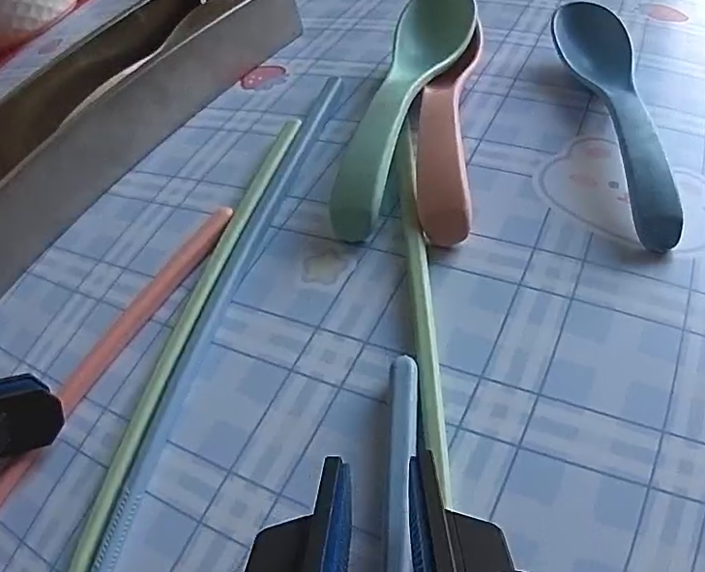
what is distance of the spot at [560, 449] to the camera 0.137 meters
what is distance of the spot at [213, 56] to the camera 0.270 meters
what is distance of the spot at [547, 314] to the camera 0.164 meters
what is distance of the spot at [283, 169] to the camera 0.224 meters
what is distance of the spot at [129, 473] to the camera 0.153 meters
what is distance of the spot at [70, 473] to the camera 0.159 meters
